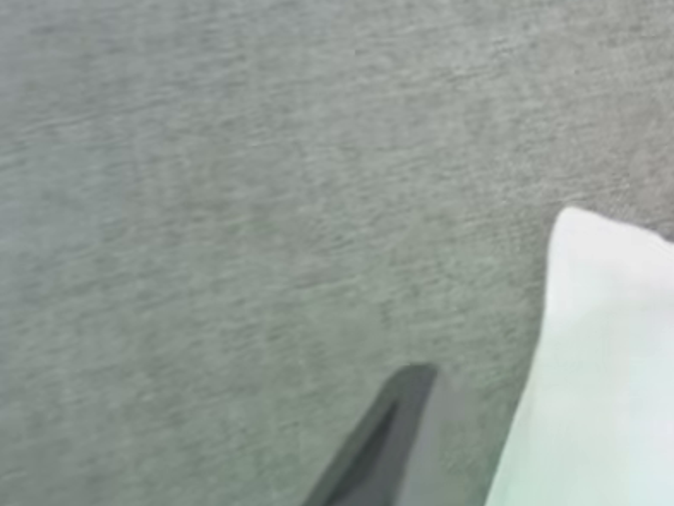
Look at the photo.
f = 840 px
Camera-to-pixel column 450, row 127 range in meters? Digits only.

0.162

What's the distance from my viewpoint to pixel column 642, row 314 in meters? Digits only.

0.135

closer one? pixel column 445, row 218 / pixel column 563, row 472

pixel column 563, row 472

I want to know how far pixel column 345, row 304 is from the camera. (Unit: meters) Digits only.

0.157

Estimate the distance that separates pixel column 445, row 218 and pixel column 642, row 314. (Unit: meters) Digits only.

0.041

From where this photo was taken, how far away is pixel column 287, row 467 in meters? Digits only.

0.150

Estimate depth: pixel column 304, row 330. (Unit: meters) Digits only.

0.157

